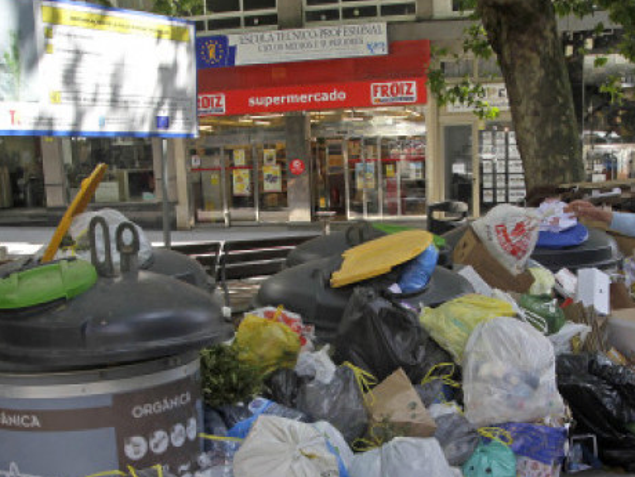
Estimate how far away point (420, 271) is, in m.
5.22
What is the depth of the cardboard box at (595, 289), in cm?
571.9
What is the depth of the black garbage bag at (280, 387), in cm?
432.8
